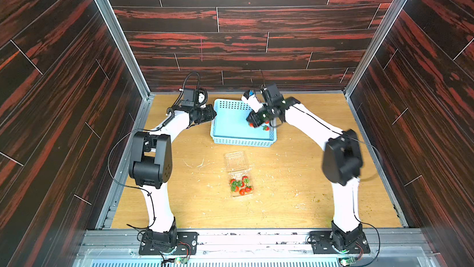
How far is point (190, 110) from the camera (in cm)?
72.9
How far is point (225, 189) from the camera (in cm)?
87.7
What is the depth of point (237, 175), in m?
0.904
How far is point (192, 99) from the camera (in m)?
0.792
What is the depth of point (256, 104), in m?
0.847
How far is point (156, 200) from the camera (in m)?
0.575
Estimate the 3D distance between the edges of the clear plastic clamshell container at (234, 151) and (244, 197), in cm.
20.5
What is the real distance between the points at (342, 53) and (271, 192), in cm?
75.5
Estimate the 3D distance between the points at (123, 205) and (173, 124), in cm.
47.9
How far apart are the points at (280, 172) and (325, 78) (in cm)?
61.4
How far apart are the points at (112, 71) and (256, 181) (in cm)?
80.3
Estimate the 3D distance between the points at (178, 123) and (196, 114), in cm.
14.2
